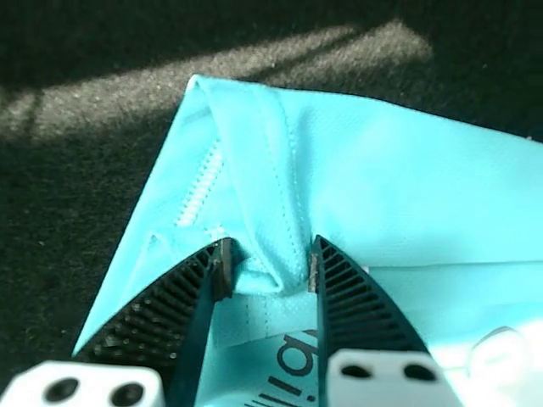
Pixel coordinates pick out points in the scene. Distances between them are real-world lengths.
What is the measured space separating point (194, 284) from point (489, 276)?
9.1 cm

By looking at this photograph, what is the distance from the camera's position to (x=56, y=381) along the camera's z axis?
0.238 ft

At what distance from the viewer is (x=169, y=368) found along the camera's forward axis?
0.271 feet

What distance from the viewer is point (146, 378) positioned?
0.074 meters

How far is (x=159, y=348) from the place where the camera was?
86mm

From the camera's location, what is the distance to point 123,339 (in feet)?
0.288

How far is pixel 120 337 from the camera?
0.088 meters

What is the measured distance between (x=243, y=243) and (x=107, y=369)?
0.055 m

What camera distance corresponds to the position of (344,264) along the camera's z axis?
0.360 ft

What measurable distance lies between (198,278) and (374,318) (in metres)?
0.047

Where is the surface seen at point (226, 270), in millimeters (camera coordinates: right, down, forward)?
(-11, 22, 116)

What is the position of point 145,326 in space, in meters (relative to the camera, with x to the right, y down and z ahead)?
(-0.027, 0.030, 0.091)

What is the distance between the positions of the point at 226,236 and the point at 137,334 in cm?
4.0

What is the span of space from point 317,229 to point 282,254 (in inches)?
0.55

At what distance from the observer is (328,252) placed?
4.53 inches

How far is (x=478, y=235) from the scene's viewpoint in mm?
120

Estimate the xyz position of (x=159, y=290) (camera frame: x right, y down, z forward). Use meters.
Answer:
(-0.026, 0.024, 0.100)
